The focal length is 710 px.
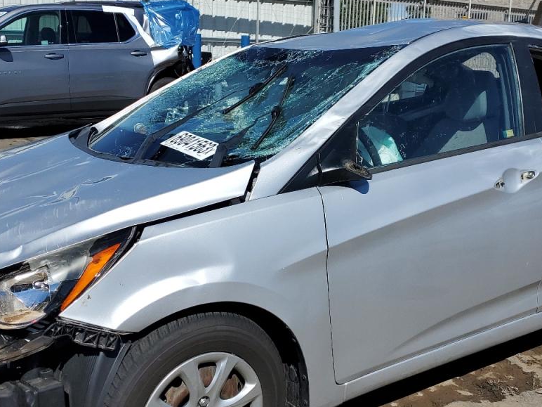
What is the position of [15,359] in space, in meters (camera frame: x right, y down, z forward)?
(-0.75, 0.46, 2.12)

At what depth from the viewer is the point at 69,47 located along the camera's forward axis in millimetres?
10194

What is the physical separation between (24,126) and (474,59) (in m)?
8.87

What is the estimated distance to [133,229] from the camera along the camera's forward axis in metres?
2.30

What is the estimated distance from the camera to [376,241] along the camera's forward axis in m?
2.65

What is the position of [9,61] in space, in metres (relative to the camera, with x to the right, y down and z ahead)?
(-3.49, -1.89, 9.70)

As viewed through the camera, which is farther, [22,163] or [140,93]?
[140,93]

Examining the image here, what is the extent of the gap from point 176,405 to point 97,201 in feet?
2.39

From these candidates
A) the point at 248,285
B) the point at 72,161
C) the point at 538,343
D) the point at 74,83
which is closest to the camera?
the point at 248,285

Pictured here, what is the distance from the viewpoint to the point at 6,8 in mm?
10130

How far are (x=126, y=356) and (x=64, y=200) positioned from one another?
0.64m

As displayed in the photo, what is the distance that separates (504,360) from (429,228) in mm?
1321

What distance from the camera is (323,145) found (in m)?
2.64

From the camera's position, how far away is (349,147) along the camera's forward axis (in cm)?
270

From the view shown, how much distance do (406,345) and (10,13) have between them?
28.3 feet

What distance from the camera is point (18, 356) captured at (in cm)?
211

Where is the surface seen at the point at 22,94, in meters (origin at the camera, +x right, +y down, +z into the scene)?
(-3.37, -1.48, 9.85)

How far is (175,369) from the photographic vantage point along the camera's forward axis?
2275mm

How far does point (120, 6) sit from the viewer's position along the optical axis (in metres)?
10.8

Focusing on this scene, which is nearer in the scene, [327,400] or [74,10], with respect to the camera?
[327,400]

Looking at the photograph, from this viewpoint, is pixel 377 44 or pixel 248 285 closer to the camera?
pixel 248 285

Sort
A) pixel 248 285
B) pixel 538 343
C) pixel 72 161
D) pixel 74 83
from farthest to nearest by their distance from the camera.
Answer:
pixel 74 83, pixel 538 343, pixel 72 161, pixel 248 285

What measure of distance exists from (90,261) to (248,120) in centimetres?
102
